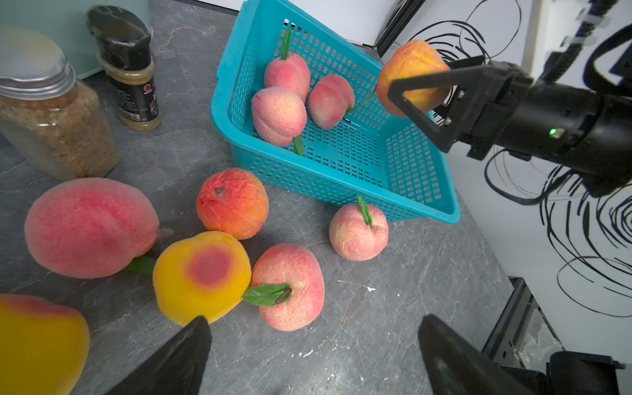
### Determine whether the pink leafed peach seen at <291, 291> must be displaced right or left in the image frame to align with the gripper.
right

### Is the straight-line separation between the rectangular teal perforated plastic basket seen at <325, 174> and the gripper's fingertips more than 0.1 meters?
yes

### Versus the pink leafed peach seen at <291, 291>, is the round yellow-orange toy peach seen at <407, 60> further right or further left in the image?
right

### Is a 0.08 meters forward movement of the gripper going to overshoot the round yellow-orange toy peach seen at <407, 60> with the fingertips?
no

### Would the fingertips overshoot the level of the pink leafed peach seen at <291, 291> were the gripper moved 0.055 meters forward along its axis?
no

